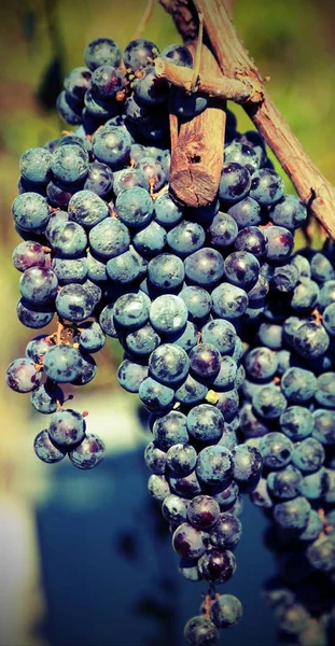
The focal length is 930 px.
The camera's distance to the brown twig at column 200, row 149 comes out to 31.9 cm.
The camera sees the grape stem at column 205, row 83 at a depth of 32.0 cm.
The range from the camera to the dark purple grape at column 67, row 427 is 33.4 cm.
Pixel column 73, row 211 lies at roughly 32.6 cm from the camera.
